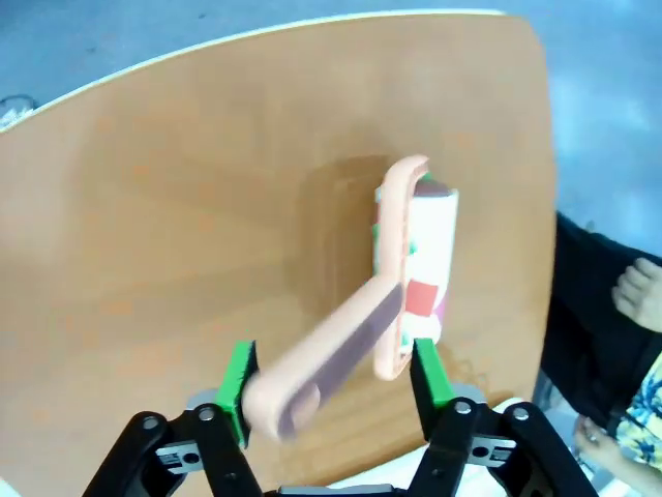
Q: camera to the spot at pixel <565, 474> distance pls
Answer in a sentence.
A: The estimated depth of the spot at pixel <565, 474> from the camera is 6.9 cm.
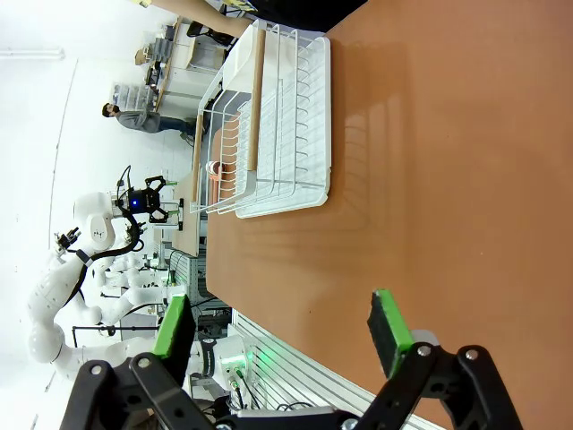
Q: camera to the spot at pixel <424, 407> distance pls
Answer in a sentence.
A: The estimated depth of the spot at pixel <424, 407> from the camera is 31.9 cm.
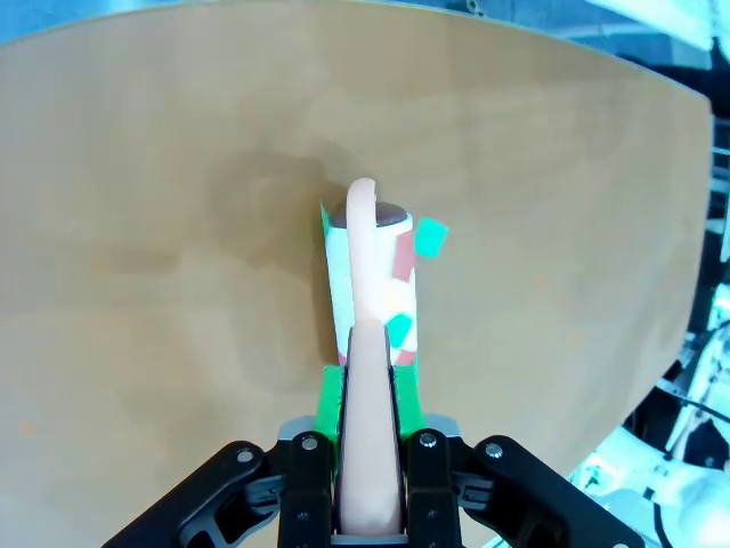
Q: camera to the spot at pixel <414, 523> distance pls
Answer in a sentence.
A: The estimated depth of the spot at pixel <414, 523> from the camera is 7.5 cm.
